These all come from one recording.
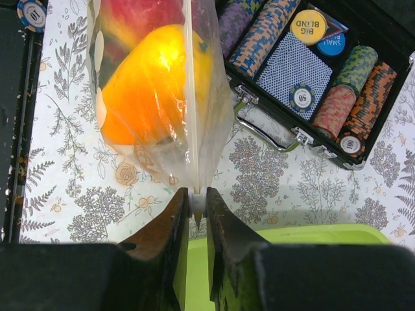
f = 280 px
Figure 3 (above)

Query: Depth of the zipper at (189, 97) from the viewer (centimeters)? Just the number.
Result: 14.6
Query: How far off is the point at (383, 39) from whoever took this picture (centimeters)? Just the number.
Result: 42.2
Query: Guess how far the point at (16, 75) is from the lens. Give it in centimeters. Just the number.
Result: 32.5
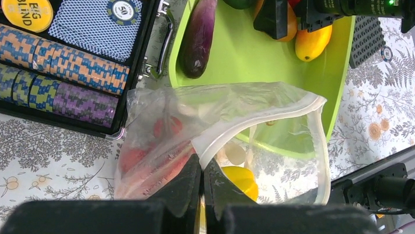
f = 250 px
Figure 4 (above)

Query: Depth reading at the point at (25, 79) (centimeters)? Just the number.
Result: 27.1
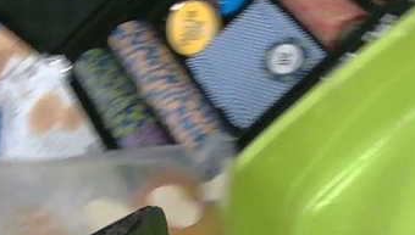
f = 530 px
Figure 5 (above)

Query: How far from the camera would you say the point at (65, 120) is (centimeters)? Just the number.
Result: 58.2
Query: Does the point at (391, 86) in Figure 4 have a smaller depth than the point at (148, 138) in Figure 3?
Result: no
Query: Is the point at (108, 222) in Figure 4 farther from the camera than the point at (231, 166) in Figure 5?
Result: no
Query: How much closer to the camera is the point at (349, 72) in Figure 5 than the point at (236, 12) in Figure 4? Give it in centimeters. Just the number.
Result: 10.4
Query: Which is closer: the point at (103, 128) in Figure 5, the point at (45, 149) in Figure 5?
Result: point at (103, 128) in Figure 5
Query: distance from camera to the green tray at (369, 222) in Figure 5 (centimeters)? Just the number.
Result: 37.5
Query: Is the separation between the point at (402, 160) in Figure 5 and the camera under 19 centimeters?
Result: no
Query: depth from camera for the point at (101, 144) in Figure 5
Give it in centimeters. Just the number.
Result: 49.6
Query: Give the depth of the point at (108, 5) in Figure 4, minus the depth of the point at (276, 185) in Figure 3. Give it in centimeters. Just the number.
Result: -7.1
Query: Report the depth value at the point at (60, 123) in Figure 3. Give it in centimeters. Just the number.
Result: 33.6
